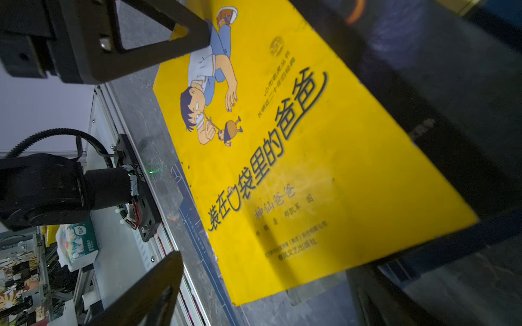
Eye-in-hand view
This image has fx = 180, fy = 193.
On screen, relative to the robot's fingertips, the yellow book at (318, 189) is higher.
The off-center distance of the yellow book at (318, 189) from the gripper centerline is 27 mm right.
